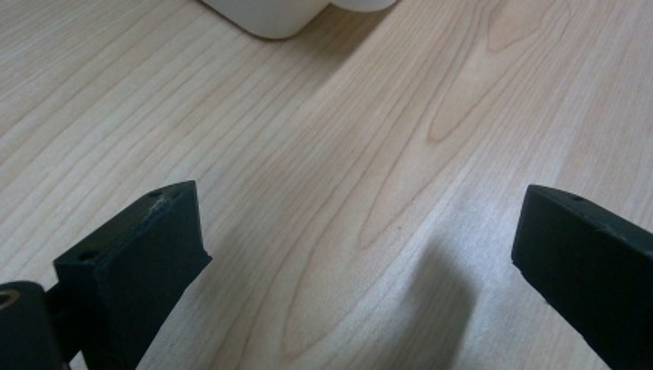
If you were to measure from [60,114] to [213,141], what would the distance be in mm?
55

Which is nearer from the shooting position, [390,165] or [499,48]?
[390,165]

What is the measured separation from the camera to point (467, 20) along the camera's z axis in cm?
15.4

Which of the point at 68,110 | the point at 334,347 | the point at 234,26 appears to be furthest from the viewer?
the point at 234,26

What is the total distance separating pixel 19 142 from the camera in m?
0.113

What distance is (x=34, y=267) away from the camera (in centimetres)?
9.8

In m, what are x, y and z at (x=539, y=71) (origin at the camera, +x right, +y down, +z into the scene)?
(0.094, -0.050, 0.146)

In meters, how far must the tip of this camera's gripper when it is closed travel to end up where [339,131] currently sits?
0.030

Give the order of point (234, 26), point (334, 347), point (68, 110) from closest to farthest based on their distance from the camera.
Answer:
point (334, 347), point (68, 110), point (234, 26)

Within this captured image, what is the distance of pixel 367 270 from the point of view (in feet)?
0.350

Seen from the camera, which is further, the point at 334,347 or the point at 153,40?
the point at 153,40

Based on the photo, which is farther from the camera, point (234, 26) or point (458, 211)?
point (234, 26)

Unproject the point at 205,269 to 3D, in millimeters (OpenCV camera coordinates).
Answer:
(-37, 26, 102)

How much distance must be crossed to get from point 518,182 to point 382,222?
0.055 metres

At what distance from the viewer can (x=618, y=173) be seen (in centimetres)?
12.9

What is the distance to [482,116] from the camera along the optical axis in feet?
0.440

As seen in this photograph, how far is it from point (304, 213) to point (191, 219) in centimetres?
3.8

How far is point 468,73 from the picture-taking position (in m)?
0.142

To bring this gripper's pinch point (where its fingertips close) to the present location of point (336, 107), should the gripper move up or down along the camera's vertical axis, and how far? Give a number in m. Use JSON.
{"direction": "up", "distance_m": 0.038}

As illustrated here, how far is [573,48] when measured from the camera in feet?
0.503

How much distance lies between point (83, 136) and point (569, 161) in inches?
7.08

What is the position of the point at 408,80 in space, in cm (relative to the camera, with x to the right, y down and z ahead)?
(3.4, -4.3, 13.8)

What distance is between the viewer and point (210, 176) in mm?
114

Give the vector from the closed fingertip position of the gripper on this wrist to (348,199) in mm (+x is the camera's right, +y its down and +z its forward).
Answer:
(-2, -3, 2)

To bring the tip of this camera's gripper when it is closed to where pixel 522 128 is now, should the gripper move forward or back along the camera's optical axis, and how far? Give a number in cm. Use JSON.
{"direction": "forward", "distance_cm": 2.0}

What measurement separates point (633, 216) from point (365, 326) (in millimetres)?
108

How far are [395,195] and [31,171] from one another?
122mm
